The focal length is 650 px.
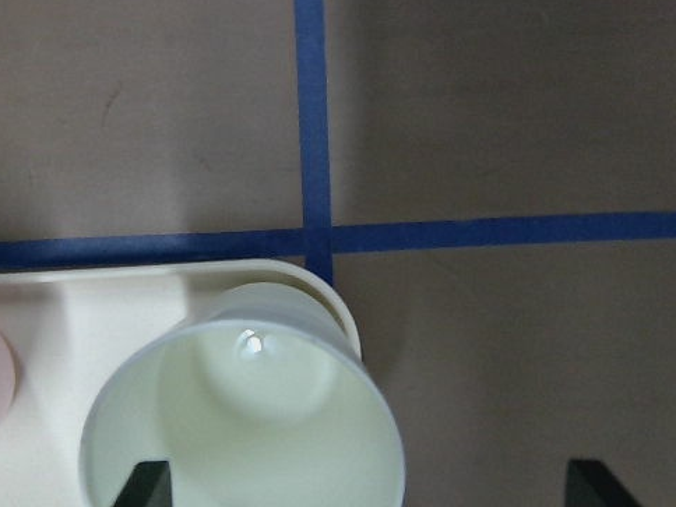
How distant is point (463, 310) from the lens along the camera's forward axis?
238 mm

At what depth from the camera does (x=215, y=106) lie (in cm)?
22.1

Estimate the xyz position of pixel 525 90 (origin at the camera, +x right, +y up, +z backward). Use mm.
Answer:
(65, 57, -225)

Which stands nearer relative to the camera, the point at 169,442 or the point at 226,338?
the point at 169,442

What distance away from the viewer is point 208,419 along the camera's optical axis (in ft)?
0.78

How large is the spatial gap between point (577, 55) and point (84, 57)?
168 mm

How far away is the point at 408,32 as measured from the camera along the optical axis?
0.22 meters

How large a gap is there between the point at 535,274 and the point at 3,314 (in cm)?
19.1

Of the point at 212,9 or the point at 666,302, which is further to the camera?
the point at 666,302

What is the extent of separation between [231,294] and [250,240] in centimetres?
2.3

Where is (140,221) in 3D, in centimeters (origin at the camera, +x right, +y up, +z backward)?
(-7.0, 1.1, -22.7)

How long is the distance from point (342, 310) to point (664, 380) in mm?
126

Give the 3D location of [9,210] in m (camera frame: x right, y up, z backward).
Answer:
(-0.115, 0.015, -0.225)

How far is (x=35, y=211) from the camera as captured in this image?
0.739ft

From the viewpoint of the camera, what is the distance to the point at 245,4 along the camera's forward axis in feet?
0.71

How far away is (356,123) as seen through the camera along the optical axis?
8.83 inches

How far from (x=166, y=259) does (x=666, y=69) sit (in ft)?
0.61

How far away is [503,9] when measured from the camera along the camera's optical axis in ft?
0.72

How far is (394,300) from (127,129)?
11.2 cm

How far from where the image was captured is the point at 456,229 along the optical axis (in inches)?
9.15
